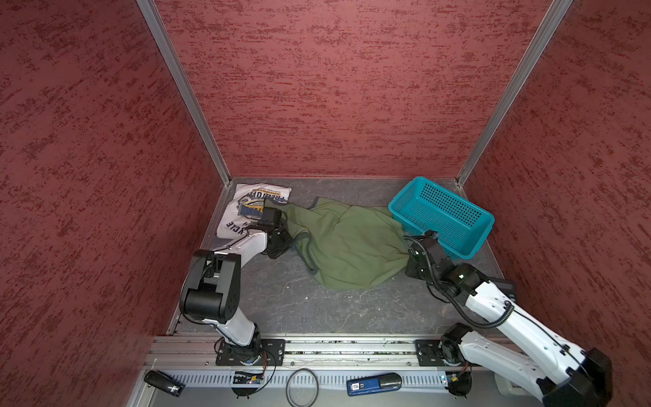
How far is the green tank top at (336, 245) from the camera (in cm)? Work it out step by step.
Edges: (333, 201), (340, 289)
Actual size ≈ 37.3 cm
Size in the image = √((340 − 333)² + (289 − 201)²) = 88 px
Focal length ≈ 250 px
Depth = focal length × actual size / size in the image = 250 × 37.3 / 88 = 106.0 cm
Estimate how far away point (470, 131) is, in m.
1.08
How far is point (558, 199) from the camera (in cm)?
74.0
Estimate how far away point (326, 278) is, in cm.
90.5
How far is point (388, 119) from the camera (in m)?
1.02
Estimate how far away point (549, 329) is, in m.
0.45
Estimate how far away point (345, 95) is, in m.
0.93
